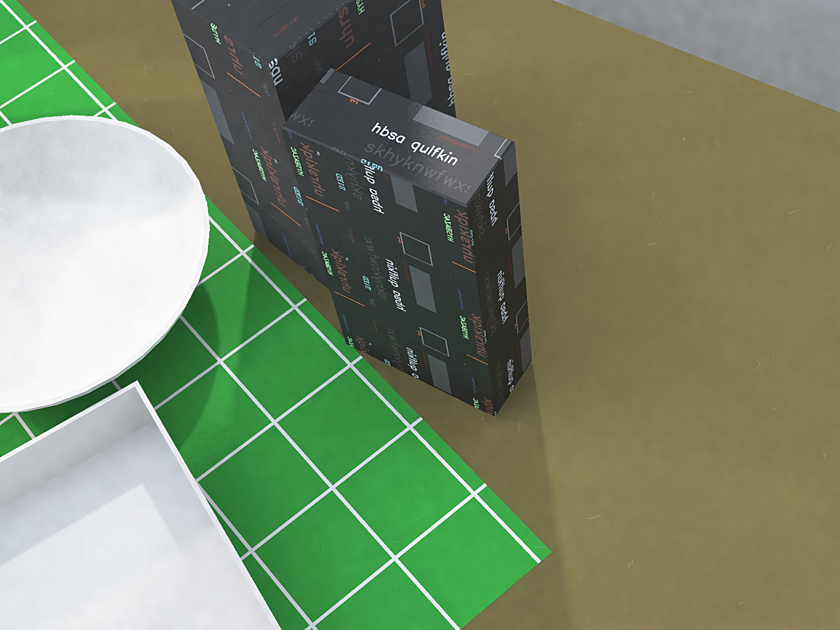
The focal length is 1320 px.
I'd like the distance from the camera to point 612,332. Answer in cm. Just the number.

65.2

Please report the distance between the lens and the box at 416,236. Answer in cm. Just the number.

53.4

Please report the distance between the lens and point 702,414. Answer in cm. Just the number.

62.2

